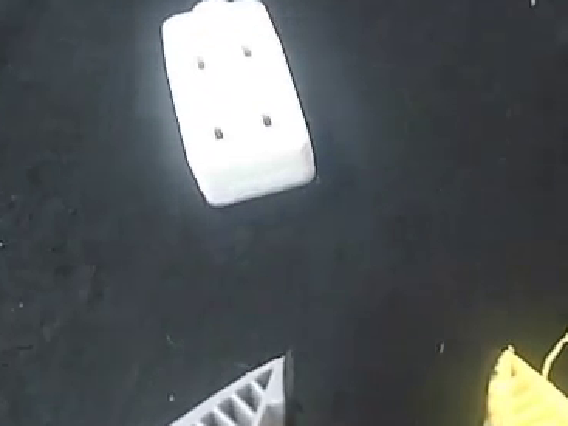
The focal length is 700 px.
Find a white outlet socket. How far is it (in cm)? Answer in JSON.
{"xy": [239, 112], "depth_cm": 16.9}
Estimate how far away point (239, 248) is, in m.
0.18
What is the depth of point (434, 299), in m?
0.18
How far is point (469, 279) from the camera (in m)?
0.18
